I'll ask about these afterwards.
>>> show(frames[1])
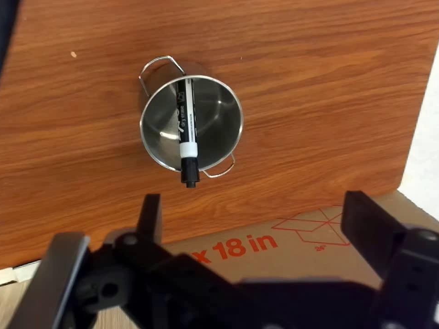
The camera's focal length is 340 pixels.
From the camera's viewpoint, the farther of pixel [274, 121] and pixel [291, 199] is pixel [291, 199].
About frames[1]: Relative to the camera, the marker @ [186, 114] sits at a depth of 34.0 centimeters.
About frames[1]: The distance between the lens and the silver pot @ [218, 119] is 37.7 centimeters.
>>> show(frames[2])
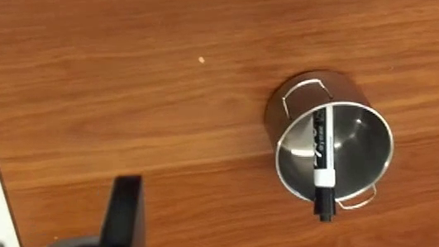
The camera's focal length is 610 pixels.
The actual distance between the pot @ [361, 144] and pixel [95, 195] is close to 25.6 centimeters.
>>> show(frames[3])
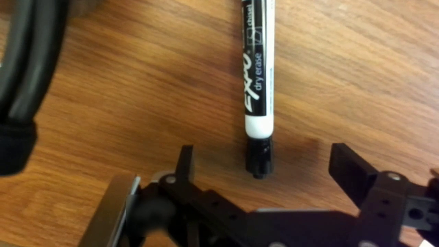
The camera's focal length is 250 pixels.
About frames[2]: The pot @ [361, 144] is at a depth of 55.5 centimeters.
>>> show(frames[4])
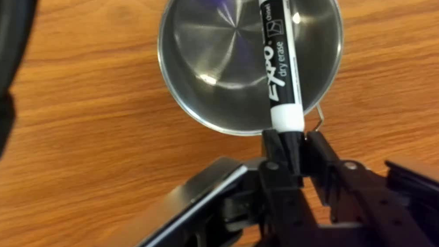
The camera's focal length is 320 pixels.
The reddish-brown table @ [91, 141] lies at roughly 27.5 centimeters from the camera.
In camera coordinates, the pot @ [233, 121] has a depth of 20.6 centimeters.
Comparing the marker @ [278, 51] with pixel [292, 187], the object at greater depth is the marker @ [278, 51].
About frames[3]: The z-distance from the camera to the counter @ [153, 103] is 17.9 centimeters.
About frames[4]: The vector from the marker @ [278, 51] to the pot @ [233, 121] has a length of 5.6 centimeters.
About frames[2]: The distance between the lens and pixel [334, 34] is 52.7 centimeters.
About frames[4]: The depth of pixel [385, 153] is 30.0 centimeters.
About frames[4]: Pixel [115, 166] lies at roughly 28.6 centimeters from the camera.
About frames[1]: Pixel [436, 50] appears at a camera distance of 43.0 centimeters.
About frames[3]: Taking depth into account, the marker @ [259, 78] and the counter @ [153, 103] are 7.6 centimeters apart.
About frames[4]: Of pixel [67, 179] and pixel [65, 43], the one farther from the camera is pixel [67, 179].
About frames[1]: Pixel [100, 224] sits 43.7 centimeters from the camera.
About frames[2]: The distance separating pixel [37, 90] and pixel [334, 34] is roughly 26.2 centimeters.
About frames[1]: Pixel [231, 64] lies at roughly 37.2 centimeters from the camera.
